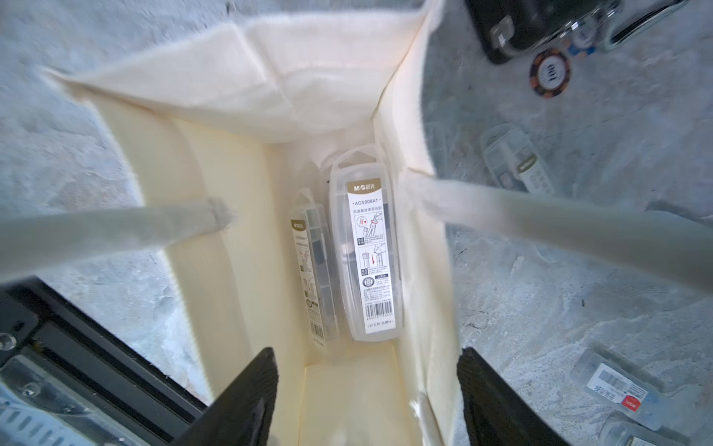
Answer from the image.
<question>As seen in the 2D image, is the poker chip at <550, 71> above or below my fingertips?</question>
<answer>In the 2D image, the poker chip at <550, 71> is above the fingertips.</answer>
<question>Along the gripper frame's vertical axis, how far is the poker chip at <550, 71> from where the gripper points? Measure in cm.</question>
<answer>Move the gripper 10.0cm up.</answer>
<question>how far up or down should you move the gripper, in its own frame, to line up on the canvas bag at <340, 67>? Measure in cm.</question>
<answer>Move 9.4cm up.</answer>
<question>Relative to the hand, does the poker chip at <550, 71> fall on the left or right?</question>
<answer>Hmm, right.</answer>
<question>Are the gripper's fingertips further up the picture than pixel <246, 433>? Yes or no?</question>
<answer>Yes.</answer>
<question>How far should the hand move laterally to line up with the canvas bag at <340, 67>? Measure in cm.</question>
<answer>Approximately 0.9cm to the left.</answer>
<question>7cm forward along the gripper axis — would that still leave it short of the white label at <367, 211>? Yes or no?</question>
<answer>yes</answer>
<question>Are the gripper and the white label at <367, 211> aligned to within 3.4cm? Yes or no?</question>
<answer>yes</answer>
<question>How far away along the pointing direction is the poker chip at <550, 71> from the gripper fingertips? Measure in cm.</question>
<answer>21.5cm more.</answer>
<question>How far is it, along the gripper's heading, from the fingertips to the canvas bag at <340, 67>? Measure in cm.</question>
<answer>5.2cm forward.</answer>
